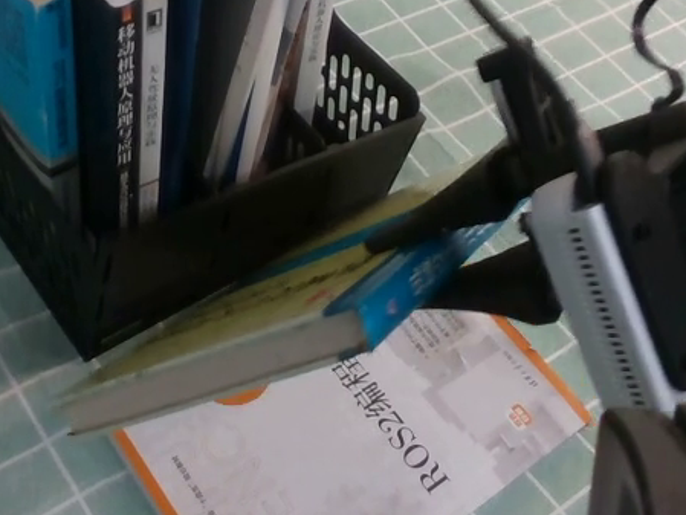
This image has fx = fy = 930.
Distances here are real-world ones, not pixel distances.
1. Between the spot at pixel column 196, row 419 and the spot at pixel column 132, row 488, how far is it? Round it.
5 cm
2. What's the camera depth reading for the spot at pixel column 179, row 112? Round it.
49 cm
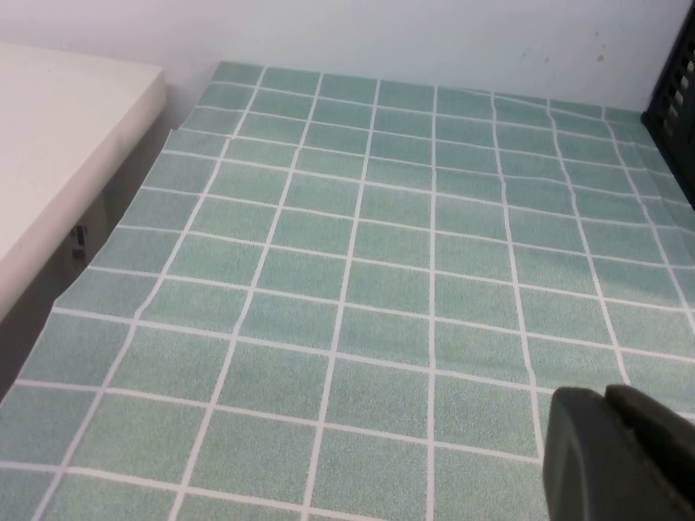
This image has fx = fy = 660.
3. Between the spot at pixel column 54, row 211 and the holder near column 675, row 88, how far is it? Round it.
45 cm
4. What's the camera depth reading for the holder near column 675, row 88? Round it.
51 cm
